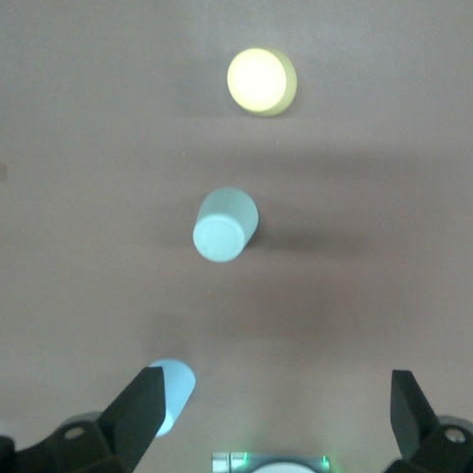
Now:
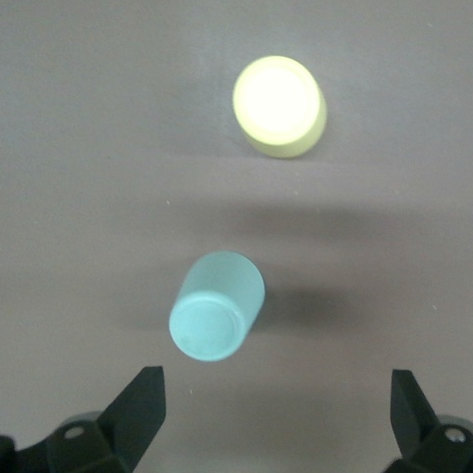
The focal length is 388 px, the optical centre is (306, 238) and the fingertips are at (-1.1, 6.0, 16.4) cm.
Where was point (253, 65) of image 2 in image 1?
[241, 54]
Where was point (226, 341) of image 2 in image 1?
[232, 248]
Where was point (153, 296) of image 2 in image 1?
[177, 222]
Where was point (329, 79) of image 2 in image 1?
[298, 55]
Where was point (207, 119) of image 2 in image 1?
[208, 89]
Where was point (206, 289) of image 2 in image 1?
[217, 212]
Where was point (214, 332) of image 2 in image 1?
[224, 242]
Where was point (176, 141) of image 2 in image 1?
[186, 107]
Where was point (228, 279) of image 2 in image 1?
[232, 205]
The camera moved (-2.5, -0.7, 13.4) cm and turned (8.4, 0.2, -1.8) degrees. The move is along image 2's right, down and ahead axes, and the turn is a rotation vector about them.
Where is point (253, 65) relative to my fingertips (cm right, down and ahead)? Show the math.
Match in image 1: (241, 54)
Lens distortion: small
With the camera's turn undone = (241, 54) rotated by (-8.4, -0.2, 1.8) degrees = (248, 118)
Parallax in y = 118 − 65 = 53 px
Pixels from centre = 118 − 238 = -120 px
Depth = (focal length × move down − pixels from centre × move ahead) / parallax = (388 × (-0.7) − (-120) × 13.4) / 53 = (-271.6 − (-1608)) / 53 = 1336.4 / 53 = 25.2 cm
Right of the camera = (x − centre x) × depth / focal length = (253 − 306) × 25.2 / 388 = -3.4 cm
Down from the camera = (y − centre y) × depth / focal length = (65 − 238) × 25.2 / 388 = -11.2 cm
From the fingertips = (right, down, depth) − fingertips = (-3.4, -11.2, 25.2) − (-1.1, 6.0, 16.4) = (-2.3, -17.2, 8.8) cm
Between the fingers? no
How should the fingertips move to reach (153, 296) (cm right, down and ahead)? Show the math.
Match in image 1: (177, 222)
Lens distortion: small
With the camera's turn undone = (177, 222) rotated by (-8.4, -0.2, 1.8) degrees = (175, 275)
Parallax in x = 175 − 153 = 22 px
Pixels from centre = 175 − 306 = -131 px
Depth = (focal length × move right − pixels from centre × move ahead) / parallax = (388 × (-2.5) − (-131) × 13.4) / 22 = (-970 − (-1755.4)) / 22 = 785.4 / 22 = 35.7 cm
Right of the camera ≈ -14.2 cm
Down from the camera ≈ 5.5 cm
From the fingertips = (right, down, depth) − fingertips = (-14.2, 5.5, 35.7) − (-1.1, 6.0, 16.4) = (-13.1, -0.5, 19.3) cm
Between the fingers? no
